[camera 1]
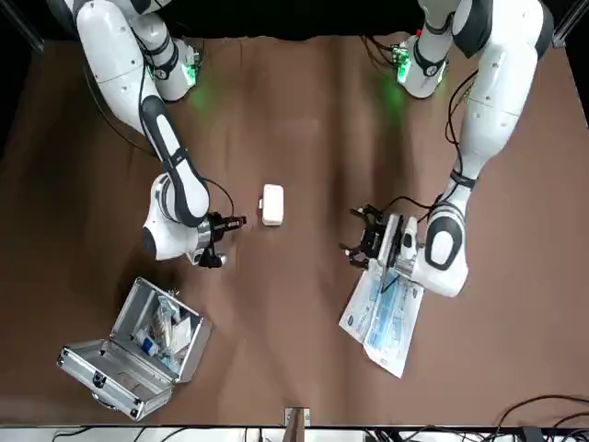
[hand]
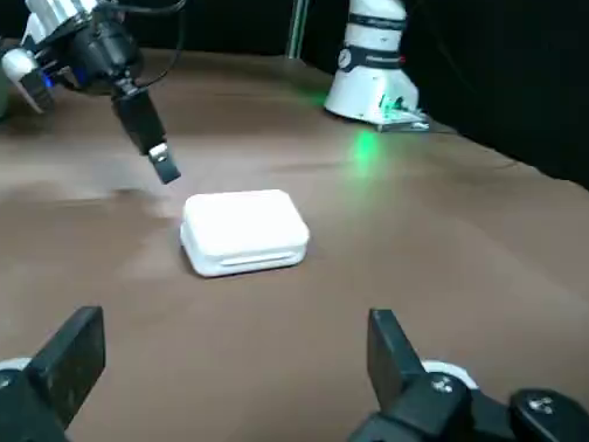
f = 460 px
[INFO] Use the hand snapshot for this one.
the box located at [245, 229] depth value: 40.9 cm.
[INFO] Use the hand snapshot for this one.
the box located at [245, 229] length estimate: 12.0 cm.
